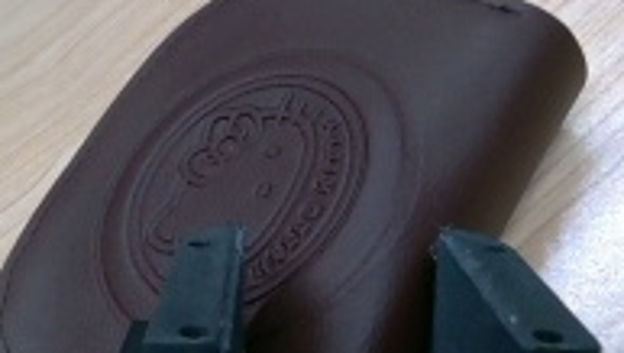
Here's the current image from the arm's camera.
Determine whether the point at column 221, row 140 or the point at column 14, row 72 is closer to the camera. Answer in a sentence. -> Between the point at column 221, row 140 and the point at column 14, row 72, the one closer to the camera is the point at column 221, row 140.
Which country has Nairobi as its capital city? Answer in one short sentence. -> Nairobi is the capital of Kenya.
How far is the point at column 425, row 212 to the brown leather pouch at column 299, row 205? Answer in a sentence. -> A straight line from the point at column 425, row 212 to the brown leather pouch at column 299, row 205 would be 2.1 cm long.
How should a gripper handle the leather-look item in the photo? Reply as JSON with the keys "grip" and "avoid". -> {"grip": "close gently but firmly across the body of the item", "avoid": "scratching or denting its smooth surface with the hard jaw edges"}
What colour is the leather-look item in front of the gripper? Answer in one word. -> Brown
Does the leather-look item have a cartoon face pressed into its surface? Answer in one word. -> Yes
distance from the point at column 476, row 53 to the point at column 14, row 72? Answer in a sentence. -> The distance separating the point at column 476, row 53 and the point at column 14, row 72 is roughly 17.8 cm.
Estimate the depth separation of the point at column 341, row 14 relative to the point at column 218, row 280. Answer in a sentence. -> Relative to the point at column 218, row 280, the point at column 341, row 14 is further back by 6.3 cm.
